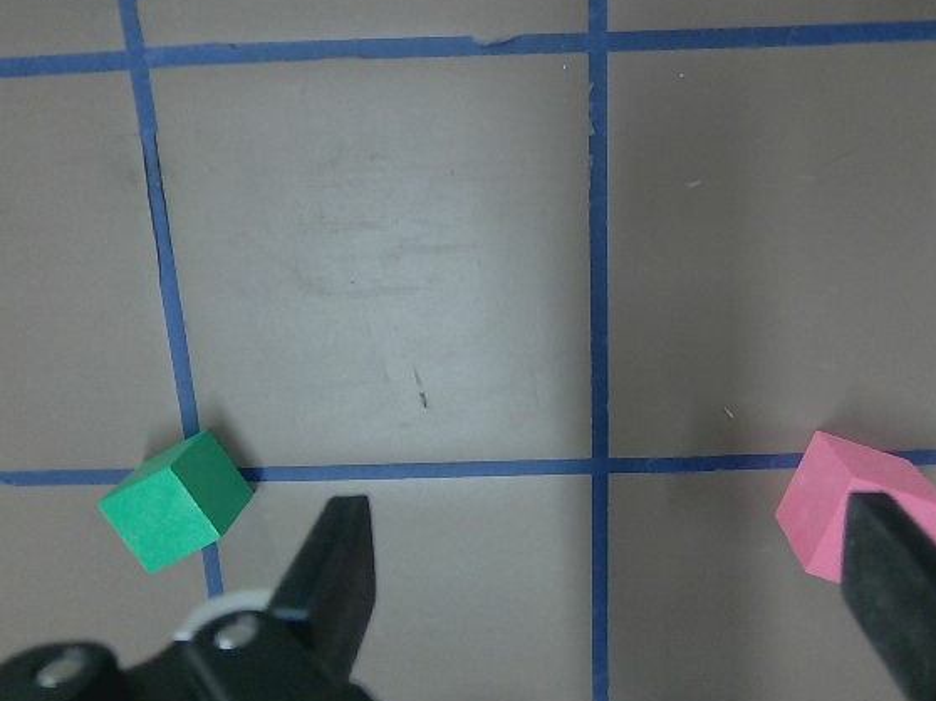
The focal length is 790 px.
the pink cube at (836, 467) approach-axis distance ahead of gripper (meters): 0.250
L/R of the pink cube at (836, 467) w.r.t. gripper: right
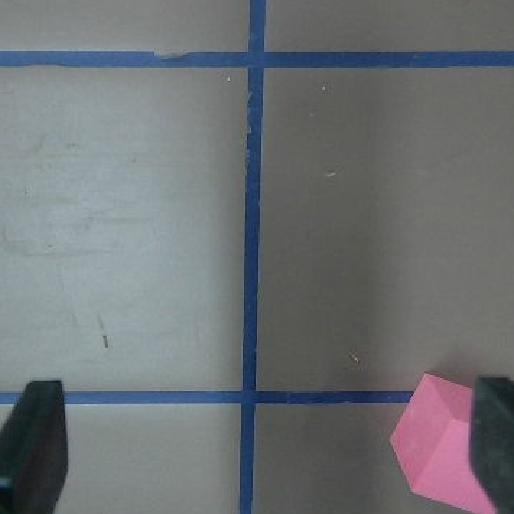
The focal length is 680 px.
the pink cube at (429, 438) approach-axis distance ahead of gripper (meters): 0.259
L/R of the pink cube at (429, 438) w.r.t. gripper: right
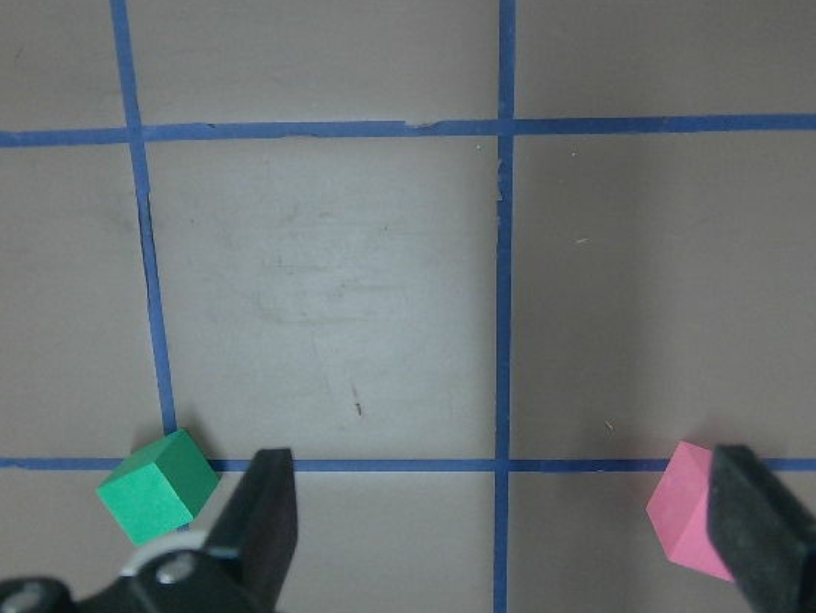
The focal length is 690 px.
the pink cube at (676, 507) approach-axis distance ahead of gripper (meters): 0.272
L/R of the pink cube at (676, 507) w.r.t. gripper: right
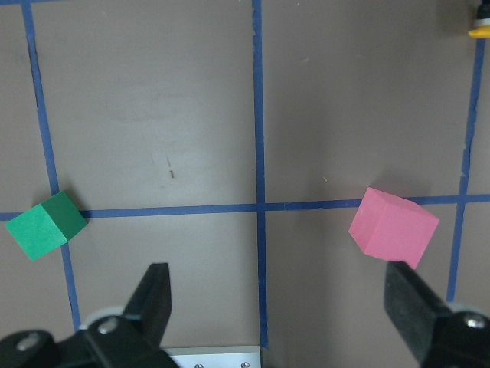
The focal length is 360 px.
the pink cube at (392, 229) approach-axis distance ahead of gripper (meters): 0.202
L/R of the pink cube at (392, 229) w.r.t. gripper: right
